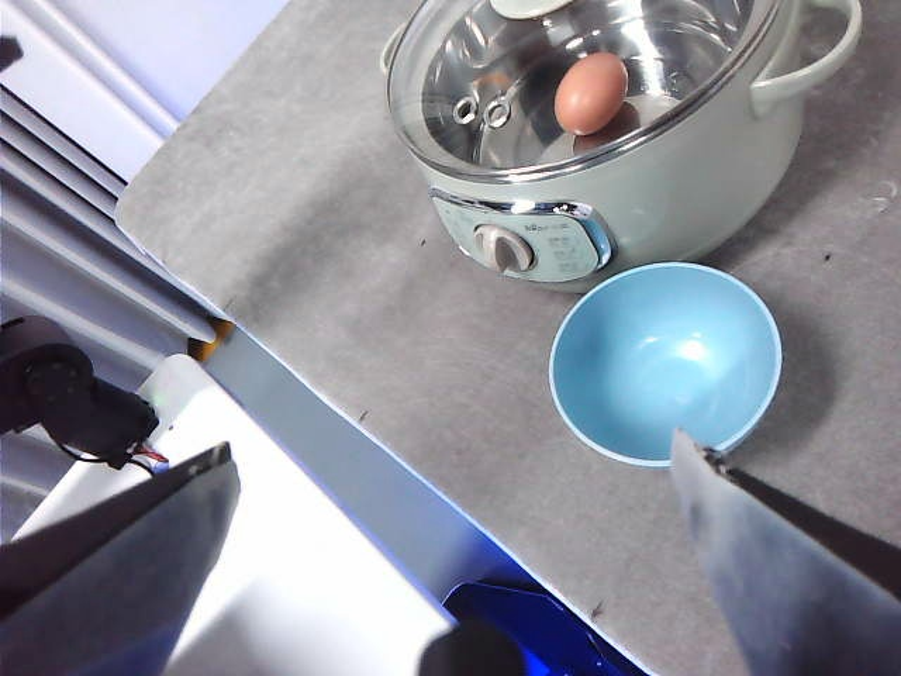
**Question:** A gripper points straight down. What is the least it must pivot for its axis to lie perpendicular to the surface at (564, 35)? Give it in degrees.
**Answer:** 69

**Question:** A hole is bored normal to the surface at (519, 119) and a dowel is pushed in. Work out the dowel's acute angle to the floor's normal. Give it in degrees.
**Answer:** 64

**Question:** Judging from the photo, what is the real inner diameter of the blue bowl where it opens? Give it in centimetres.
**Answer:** 11

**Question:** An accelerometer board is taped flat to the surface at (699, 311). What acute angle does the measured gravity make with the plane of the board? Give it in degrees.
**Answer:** 29

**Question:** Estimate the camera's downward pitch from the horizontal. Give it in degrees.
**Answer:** 51

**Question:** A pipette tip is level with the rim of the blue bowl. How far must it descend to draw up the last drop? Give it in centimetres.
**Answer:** 5

